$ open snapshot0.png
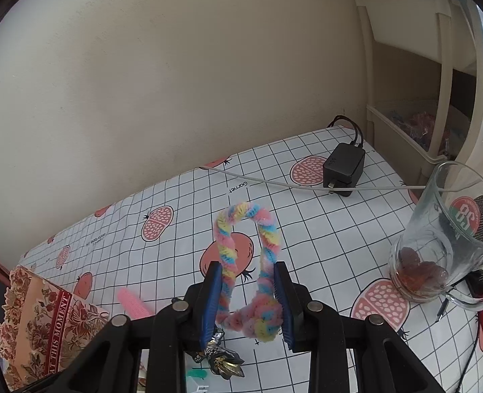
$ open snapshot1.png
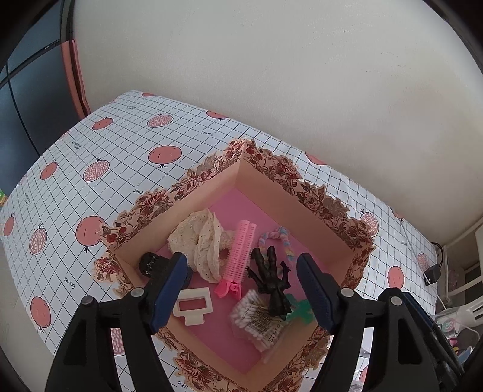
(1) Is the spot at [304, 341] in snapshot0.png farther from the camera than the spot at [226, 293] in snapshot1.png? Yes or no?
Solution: No
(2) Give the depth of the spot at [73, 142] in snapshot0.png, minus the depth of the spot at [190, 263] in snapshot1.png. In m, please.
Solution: 0.114 meters
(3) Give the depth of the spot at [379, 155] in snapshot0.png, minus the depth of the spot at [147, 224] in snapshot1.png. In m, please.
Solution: 0.088 meters
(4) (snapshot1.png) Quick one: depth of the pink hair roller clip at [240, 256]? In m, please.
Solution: 0.225 meters
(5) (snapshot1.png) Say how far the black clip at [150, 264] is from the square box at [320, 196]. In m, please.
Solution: 0.231 meters
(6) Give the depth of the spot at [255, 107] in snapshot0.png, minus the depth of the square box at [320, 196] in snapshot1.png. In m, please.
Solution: 0.165 meters
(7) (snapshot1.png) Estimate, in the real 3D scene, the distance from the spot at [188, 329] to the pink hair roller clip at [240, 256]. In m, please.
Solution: 0.120 meters
